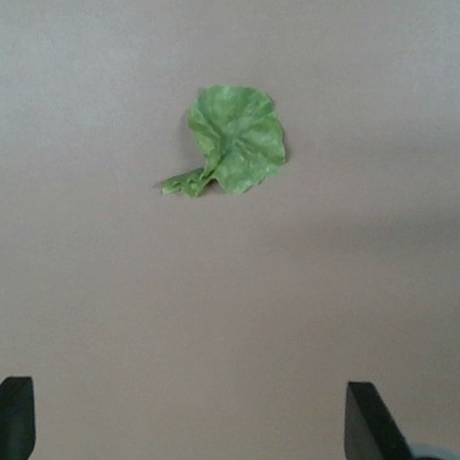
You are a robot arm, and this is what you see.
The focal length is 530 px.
The side of the gripper that the wrinkled green lettuce is on is the right.
